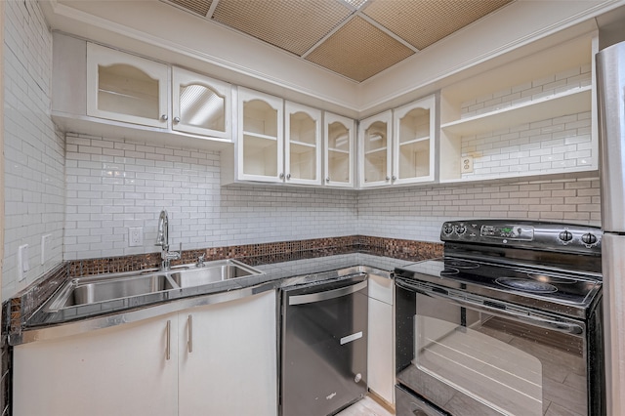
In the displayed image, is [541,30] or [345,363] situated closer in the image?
[541,30]

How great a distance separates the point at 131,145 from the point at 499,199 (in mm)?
2397

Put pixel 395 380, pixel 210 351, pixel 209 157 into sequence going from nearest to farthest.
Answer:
pixel 210 351, pixel 395 380, pixel 209 157

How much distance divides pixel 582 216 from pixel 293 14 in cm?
196

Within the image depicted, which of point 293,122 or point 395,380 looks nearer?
point 395,380

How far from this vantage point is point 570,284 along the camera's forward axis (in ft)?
4.11

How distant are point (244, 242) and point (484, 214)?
175 centimetres

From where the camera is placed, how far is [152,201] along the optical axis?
174cm

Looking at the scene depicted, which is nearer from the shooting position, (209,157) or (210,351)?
(210,351)

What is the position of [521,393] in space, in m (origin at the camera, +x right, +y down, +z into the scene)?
(0.85, 0.75, 1.11)

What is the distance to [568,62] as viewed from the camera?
149 centimetres

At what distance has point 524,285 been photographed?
124cm

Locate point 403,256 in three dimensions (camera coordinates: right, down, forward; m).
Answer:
(0.71, 0.38, 2.13)

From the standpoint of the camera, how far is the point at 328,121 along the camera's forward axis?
2248 millimetres

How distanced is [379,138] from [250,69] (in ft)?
3.77

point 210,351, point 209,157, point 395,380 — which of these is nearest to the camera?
point 210,351

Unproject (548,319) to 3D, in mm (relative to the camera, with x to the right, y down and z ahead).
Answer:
(891, 422, 1033)

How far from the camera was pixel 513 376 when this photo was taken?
3.72ft

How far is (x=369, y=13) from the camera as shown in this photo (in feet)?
5.01

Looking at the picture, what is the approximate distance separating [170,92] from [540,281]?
7.02ft

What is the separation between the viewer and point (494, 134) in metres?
1.87

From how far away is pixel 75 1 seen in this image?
46.8 inches

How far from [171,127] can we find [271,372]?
57.2 inches
